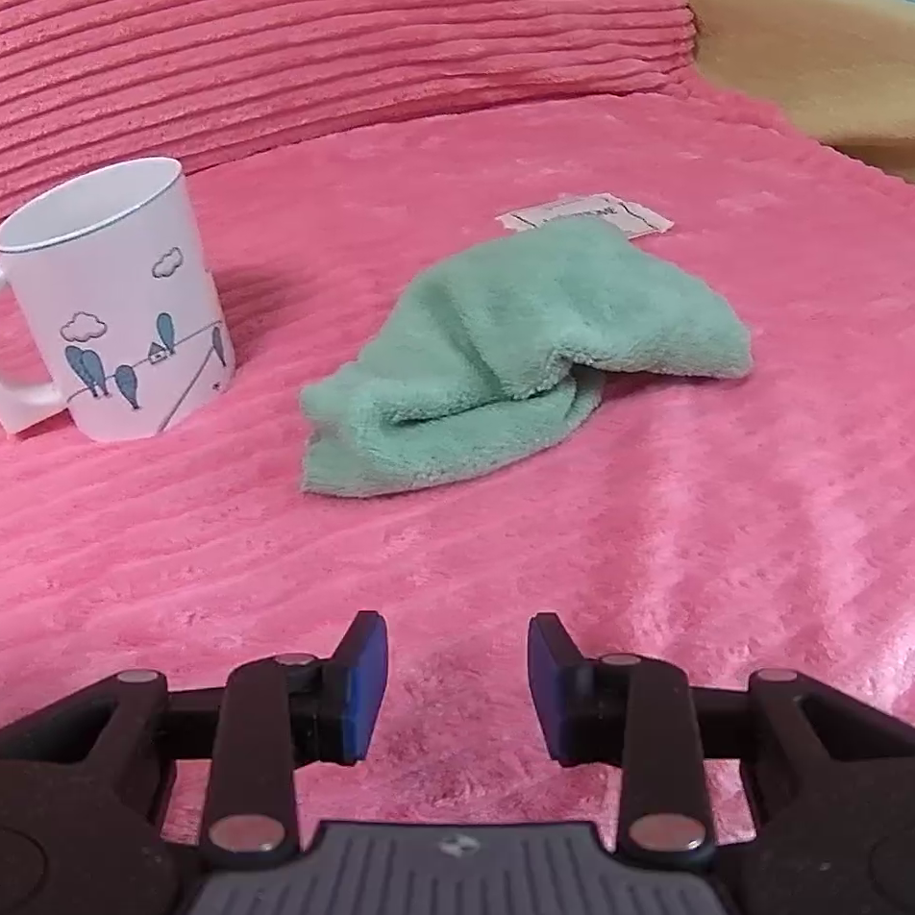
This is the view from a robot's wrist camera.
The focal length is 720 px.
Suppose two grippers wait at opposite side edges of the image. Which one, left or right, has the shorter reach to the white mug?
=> left
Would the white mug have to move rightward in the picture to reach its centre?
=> yes
